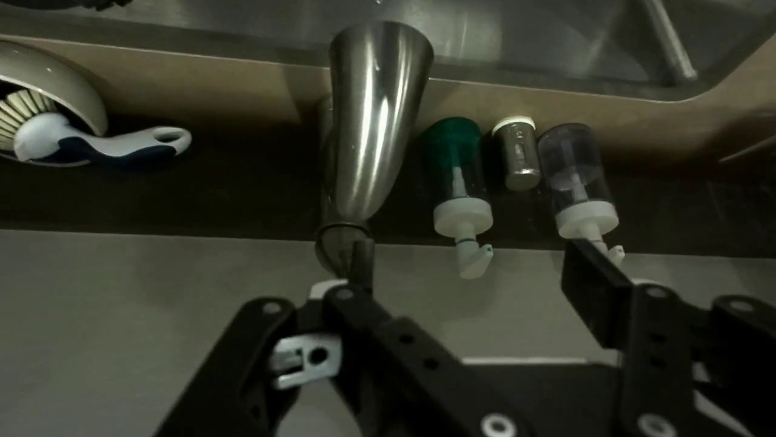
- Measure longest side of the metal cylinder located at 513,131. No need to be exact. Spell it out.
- Three inches
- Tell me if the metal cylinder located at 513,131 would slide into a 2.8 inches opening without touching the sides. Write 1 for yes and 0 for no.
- 1
